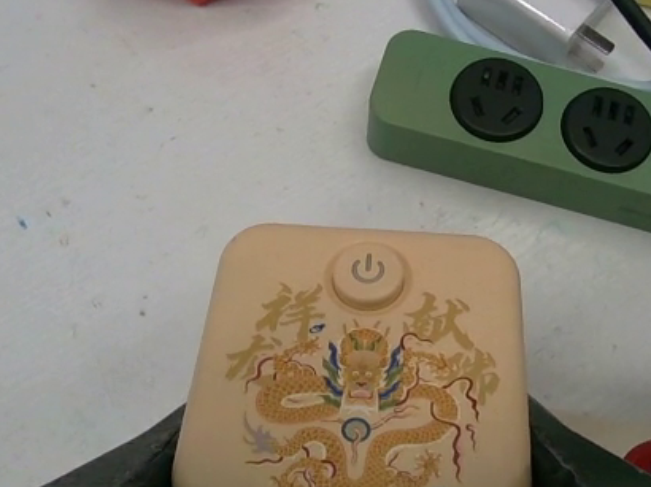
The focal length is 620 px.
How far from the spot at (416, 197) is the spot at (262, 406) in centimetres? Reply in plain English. Roughly 17.2 centimeters.
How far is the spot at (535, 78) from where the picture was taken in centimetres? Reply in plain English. Roughly 24.1 centimeters from the viewpoint.
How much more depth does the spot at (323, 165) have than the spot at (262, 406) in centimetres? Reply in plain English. Something like 16.6 centimeters.
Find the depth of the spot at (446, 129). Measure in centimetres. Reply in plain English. Approximately 23.6 centimeters.
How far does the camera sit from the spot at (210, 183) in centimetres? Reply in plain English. That's 26.4 centimeters.
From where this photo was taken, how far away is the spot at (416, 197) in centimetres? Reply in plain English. 25.7 centimeters from the camera.
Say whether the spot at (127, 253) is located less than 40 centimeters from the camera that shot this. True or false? true
